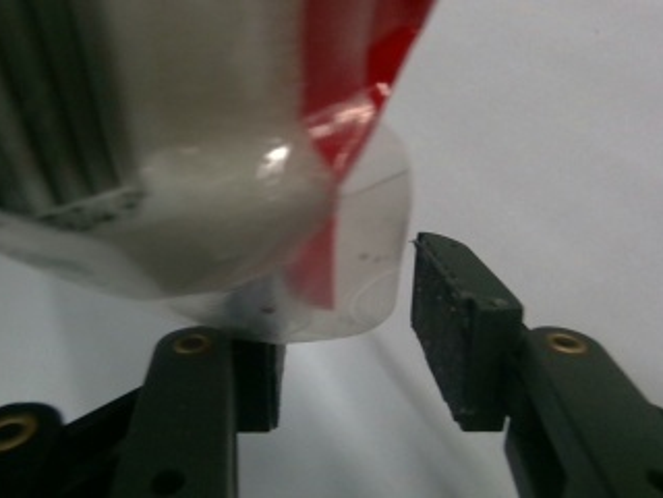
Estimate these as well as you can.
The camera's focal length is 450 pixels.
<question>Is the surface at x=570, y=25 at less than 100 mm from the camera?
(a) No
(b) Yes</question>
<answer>(a)</answer>
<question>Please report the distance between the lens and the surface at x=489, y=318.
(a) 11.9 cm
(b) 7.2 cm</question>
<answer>(b)</answer>
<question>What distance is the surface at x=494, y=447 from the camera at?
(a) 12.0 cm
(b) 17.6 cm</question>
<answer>(a)</answer>
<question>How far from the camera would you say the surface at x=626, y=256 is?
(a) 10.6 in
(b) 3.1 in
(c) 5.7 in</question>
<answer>(c)</answer>
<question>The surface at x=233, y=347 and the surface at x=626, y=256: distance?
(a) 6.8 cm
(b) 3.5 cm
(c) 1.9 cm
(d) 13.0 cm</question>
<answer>(d)</answer>
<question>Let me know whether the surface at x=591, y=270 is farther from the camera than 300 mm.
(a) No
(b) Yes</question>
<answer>(a)</answer>
